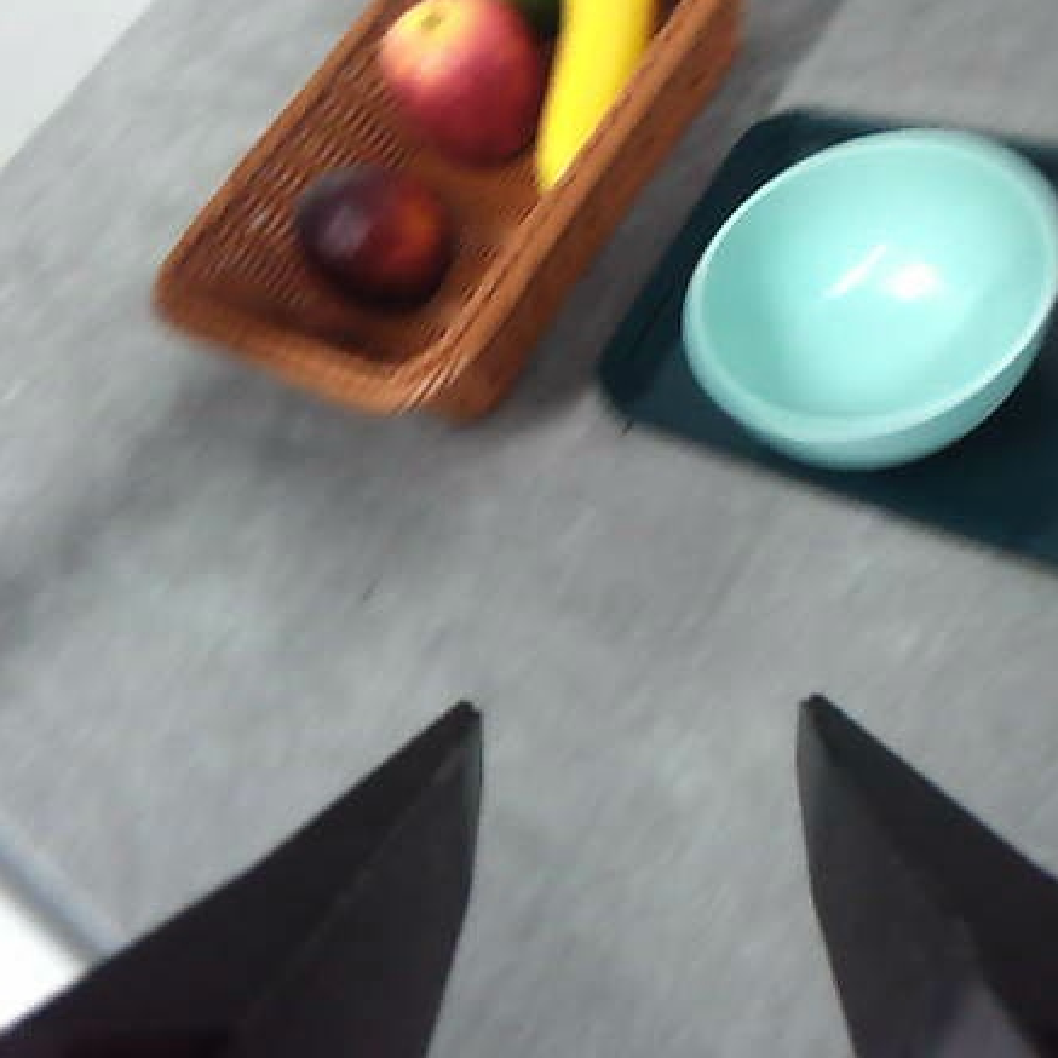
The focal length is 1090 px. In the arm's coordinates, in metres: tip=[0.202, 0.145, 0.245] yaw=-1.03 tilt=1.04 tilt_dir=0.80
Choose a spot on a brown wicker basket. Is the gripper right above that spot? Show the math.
Brown wicker basket: at (449, 359)
Where the gripper would land: (973, 1037)
Offset right in the image ≈ -0.140 m
Offset up in the image ≈ 0.224 m
Image right, in the arm's axes = (cos(yaw), sin(yaw)) = (cos(-1.03), sin(-1.03)) = (0.515, -0.857)
Image up, in the arm's axes = (-sin(yaw), cos(yaw)) = (0.857, 0.515)
Move = offset right · image right + offset up · image up = -0.140 · (0.515, -0.857) + 0.224 · (0.857, 0.515) = (0.120, 0.235) m
Target = tip + move = (0.202, 0.145) + (0.120, 0.235) = (0.322, 0.380) m
Distance to move = √(0.120² + 0.235²) = 0.264 m
Lined up (within 0.02 m)? 0.264 ≥ 0.02, so no
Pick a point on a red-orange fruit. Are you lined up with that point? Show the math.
Red-orange fruit: at (463, 66)
Where the gripper would land: (973, 1037)
Offset right in the image ≈ -0.140 m
Offset up in the image ≈ 0.382 m
Image right, in the arm's axes = (cos(yaw), sin(yaw)) = (cos(-1.03), sin(-1.03)) = (0.515, -0.857)
Image up, in the arm's axes = (-sin(yaw), cos(yaw)) = (0.857, 0.515)
Move = offset right · image right + offset up · image up = -0.140 · (0.515, -0.857) + 0.382 · (0.857, 0.515) = (0.255, 0.317) m
Target = tip + move = (0.202, 0.145) + (0.255, 0.317) = (0.457, 0.462) m
Distance to move = √(0.255² + 0.317²) = 0.407 m
Lined up (within 0.02 m)? 0.407 ≥ 0.02, so no
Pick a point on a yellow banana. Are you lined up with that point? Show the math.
Yellow banana: at (596, 6)
Where the gripper would land: (973, 1037)
Offset right in the image ≈ -0.078 m
Offset up in the image ≈ 0.395 m
Image right, in the arm's axes = (cos(yaw), sin(yaw)) = (cos(-1.03), sin(-1.03)) = (0.515, -0.857)
Image up, in the arm's axes = (-sin(yaw), cos(yaw)) = (0.857, 0.515)
Move = offset right · image right + offset up · image up = -0.078 · (0.515, -0.857) + 0.395 · (0.857, 0.515) = (0.298, 0.270) m
Target = tip + move = (0.202, 0.145) + (0.298, 0.270) = (0.500, 0.415) m
Distance to move = √(0.298² + 0.270²) = 0.402 m
Lined up (within 0.02 m)? 0.402 ≥ 0.02, so no
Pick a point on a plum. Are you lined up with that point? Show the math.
Plum: at (376, 231)
Where the gripper would land: (973, 1037)
Offset right in the image ≈ -0.184 m
Offset up in the image ≈ 0.309 m
Image right, in the arm's axes = (cos(yaw), sin(yaw)) = (cos(-1.03), sin(-1.03)) = (0.515, -0.857)
Image up, in the arm's axes = (-sin(yaw), cos(yaw)) = (0.857, 0.515)
Move = offset right · image right + offset up · image up = -0.184 · (0.515, -0.857) + 0.309 · (0.857, 0.515) = (0.170, 0.317) m
Target = tip + move = (0.202, 0.145) + (0.170, 0.317) = (0.372, 0.462) m
Distance to move = √(0.170² + 0.317²) = 0.360 m
Lined up (within 0.02 m)? 0.360 ≥ 0.02, so no
